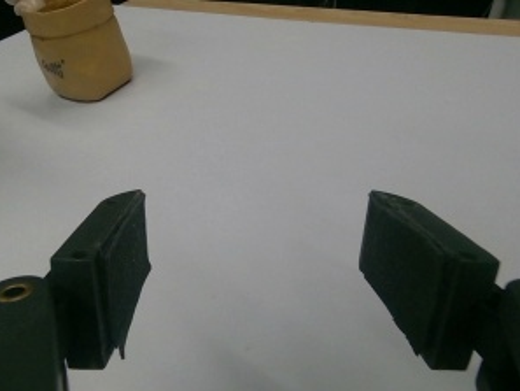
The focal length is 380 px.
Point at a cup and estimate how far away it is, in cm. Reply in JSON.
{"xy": [79, 48], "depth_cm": 30.5}
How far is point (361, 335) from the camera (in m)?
0.147
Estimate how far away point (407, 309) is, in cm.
8.1
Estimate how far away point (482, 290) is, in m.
0.068
